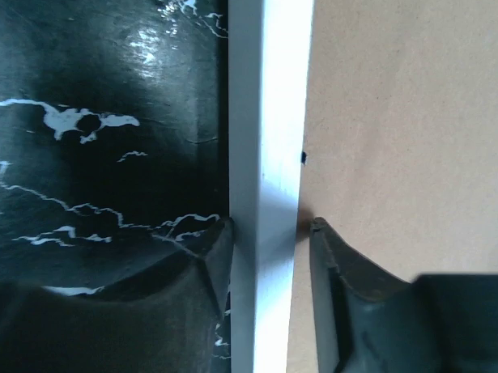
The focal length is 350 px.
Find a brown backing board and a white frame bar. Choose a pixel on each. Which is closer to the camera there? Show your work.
Brown backing board: at (462, 74), depth ≈ 18.2 cm
White frame bar: at (269, 8), depth ≈ 10.5 cm
Depths: 10.5 < 18.2
Answer: white frame bar
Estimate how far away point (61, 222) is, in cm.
11.6
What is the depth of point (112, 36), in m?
0.11
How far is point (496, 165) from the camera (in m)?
0.24
